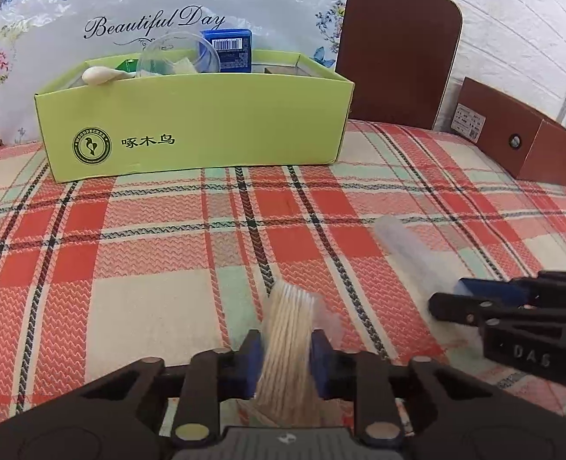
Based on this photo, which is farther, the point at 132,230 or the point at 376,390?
the point at 132,230

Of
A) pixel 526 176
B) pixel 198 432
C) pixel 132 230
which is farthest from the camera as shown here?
pixel 526 176

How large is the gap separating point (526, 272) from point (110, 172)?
0.406 meters

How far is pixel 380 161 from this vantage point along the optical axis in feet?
1.169

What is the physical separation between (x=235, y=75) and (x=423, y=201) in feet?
0.714

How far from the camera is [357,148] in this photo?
36.9 cm

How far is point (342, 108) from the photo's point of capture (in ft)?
0.929

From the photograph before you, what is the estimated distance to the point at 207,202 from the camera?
0.823 ft

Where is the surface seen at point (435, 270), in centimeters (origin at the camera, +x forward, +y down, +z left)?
(23.2, 3.0, -11.9)

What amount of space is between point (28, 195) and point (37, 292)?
0.125m

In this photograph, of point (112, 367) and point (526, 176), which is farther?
point (526, 176)

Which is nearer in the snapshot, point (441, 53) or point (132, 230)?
point (132, 230)

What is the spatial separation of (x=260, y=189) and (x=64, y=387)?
20.9cm

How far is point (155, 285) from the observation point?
18.4 cm

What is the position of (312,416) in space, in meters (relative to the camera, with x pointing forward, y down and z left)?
(0.122, 0.080, -0.013)

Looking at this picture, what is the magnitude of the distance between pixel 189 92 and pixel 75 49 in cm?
21.7

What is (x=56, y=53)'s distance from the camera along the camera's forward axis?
28.2cm

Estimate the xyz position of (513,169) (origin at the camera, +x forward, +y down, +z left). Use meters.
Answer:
(0.410, -0.105, -0.360)

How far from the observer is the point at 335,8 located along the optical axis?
1.152ft

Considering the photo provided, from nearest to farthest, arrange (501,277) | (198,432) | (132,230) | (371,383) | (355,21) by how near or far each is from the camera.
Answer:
(198,432)
(371,383)
(132,230)
(501,277)
(355,21)

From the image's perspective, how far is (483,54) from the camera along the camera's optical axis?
1.498ft

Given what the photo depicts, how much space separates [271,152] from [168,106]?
10.4 cm

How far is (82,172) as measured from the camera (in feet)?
0.816
